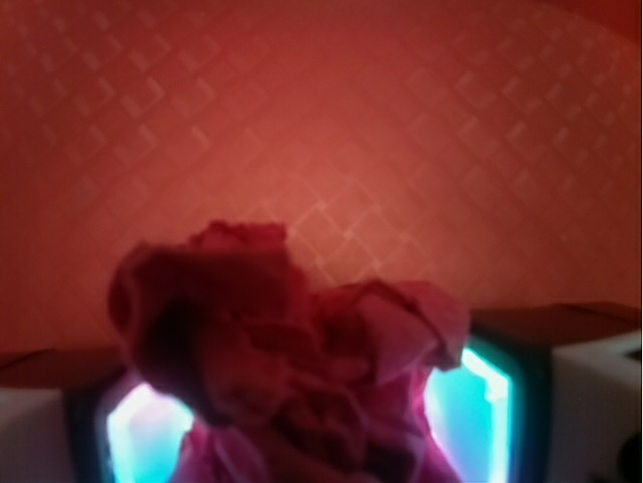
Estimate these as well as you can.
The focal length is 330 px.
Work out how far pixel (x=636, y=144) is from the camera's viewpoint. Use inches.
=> Depth: 3.3 in.
